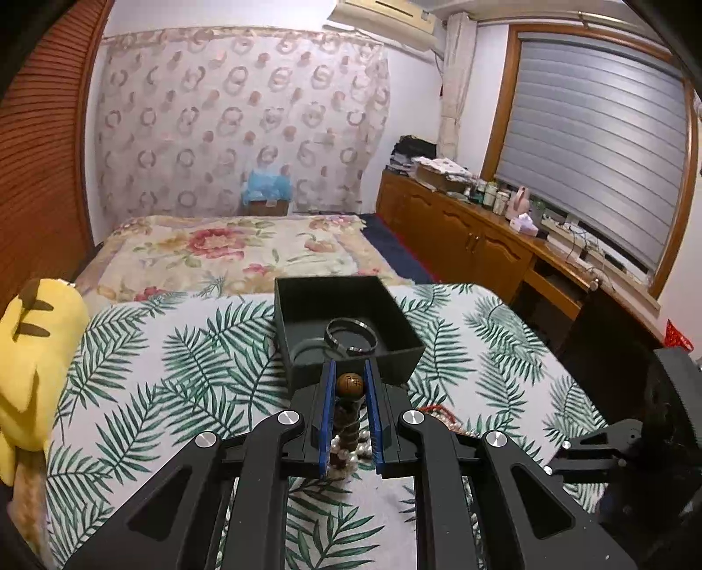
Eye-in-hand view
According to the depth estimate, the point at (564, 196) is 1205 mm from the camera.
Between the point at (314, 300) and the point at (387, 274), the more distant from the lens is the point at (387, 274).
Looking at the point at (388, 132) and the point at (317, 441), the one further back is the point at (388, 132).
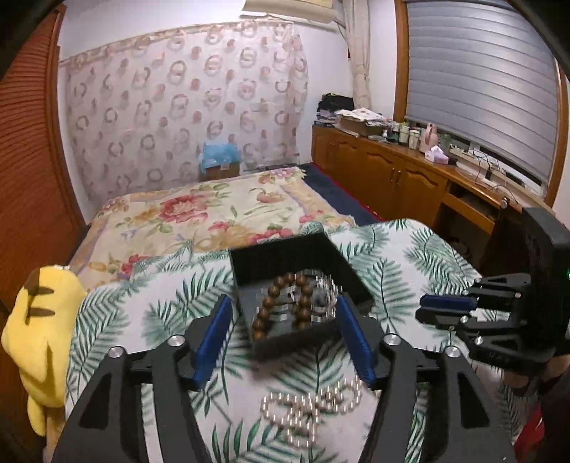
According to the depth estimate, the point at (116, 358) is 53 mm from the camera.
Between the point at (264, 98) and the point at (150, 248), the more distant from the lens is the point at (264, 98).
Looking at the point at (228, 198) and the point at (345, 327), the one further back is the point at (228, 198).
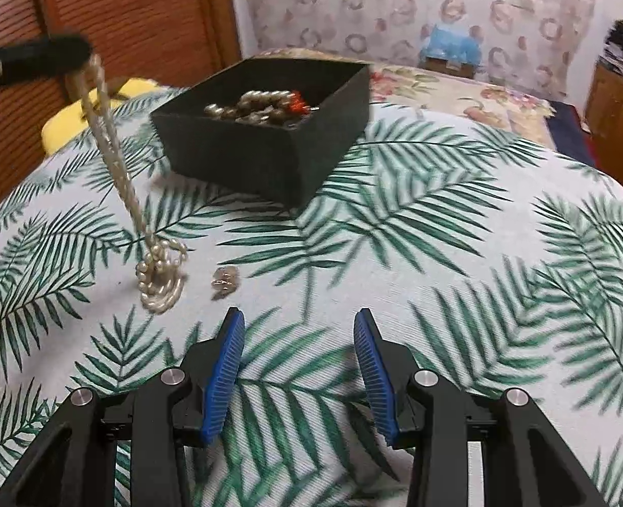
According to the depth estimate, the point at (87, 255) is 184 mm from the camera.
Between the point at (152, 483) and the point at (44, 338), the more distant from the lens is the point at (44, 338).
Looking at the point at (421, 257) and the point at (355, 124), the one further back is the point at (355, 124).
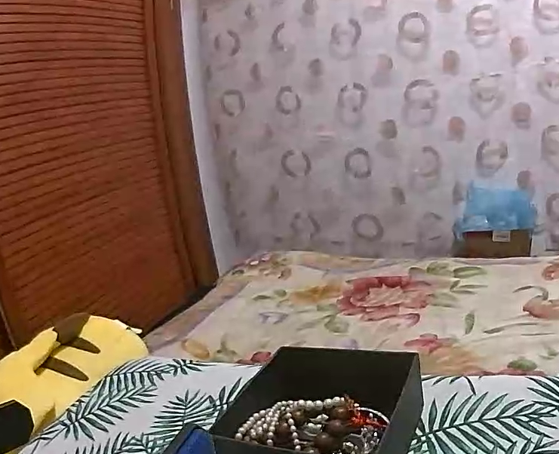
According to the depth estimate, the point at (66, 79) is 1092 mm from the camera.
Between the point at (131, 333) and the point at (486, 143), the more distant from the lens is the point at (486, 143).
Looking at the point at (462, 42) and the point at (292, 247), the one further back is the point at (292, 247).
